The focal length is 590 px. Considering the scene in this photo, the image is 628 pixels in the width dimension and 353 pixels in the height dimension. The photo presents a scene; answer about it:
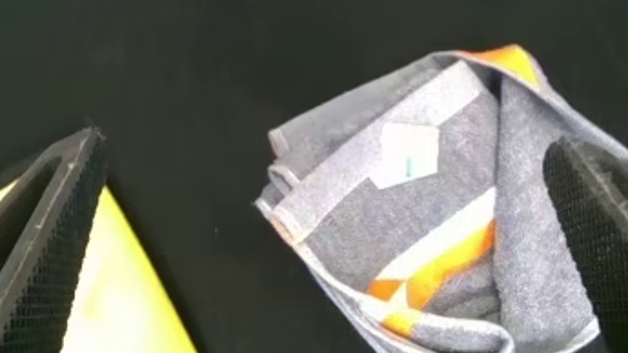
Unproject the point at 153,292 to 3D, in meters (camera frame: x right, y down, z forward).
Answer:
(-0.082, 0.059, 0.294)

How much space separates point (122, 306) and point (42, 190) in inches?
7.71

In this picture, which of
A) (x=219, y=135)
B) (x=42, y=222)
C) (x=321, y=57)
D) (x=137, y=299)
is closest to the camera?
(x=42, y=222)

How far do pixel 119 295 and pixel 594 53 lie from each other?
377 mm

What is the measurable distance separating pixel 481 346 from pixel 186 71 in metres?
0.238

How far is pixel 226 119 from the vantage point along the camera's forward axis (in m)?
0.370

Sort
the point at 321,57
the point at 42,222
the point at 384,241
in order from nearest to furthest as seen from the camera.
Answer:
the point at 42,222 < the point at 384,241 < the point at 321,57

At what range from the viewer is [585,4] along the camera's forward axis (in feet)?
1.521

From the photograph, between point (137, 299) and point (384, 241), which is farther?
point (384, 241)

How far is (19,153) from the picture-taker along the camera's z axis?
13.13 inches

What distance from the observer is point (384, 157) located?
0.329m

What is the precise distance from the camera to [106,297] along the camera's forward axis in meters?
0.281

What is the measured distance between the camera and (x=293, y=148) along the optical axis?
36.3 cm

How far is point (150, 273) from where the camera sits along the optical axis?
0.982 ft

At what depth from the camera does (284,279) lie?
0.348 metres

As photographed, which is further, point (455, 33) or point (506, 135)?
point (455, 33)

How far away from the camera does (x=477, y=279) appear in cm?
34.0

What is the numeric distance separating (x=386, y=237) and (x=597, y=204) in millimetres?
231

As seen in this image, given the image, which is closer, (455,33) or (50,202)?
(50,202)

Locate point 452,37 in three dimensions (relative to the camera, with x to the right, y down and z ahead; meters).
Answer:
(0.098, -0.100, 0.428)

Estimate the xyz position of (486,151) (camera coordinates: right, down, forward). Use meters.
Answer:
(0.099, -0.014, 0.346)

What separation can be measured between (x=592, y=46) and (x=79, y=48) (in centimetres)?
36.8

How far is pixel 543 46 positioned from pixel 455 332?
0.240 metres
